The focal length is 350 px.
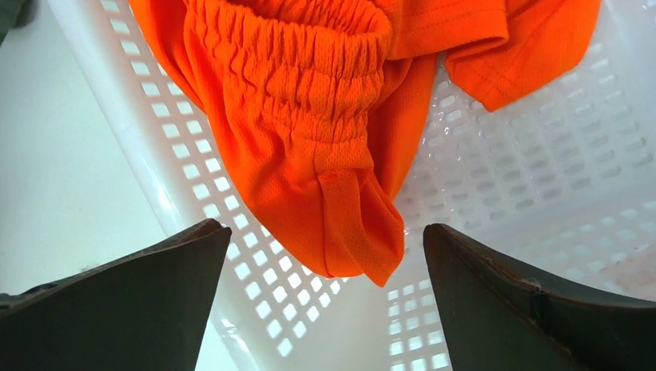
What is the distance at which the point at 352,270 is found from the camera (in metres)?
0.165

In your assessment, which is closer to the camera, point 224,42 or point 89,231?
point 224,42

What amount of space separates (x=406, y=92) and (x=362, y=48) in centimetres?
5.4

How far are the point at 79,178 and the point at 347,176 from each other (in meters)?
0.258

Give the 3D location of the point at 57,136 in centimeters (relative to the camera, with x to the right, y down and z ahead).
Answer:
(-22.5, -4.1, 28.5)

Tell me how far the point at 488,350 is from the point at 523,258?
148mm

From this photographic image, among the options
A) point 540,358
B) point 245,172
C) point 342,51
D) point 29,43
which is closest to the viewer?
point 540,358

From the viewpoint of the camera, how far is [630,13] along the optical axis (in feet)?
0.592

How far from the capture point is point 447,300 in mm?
119

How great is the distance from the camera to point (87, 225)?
0.294m

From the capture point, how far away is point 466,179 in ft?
0.705

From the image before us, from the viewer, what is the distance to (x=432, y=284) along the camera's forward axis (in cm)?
13.6

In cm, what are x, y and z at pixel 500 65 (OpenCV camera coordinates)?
(9.0, -6.3, 17.8)

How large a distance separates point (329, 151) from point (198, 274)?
6.7 cm

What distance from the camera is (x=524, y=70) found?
17.7 cm

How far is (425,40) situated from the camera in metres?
0.157

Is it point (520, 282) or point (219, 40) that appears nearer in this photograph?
point (520, 282)

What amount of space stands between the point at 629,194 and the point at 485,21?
5.33 inches

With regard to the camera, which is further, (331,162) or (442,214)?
(442,214)

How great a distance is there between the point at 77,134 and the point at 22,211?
9.9 cm

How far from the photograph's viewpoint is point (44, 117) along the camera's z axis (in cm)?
28.5

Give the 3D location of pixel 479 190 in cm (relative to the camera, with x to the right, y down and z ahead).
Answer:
(9.4, 0.3, 21.4)

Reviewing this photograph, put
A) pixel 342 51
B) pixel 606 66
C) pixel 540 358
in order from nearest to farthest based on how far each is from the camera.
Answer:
pixel 540 358, pixel 342 51, pixel 606 66
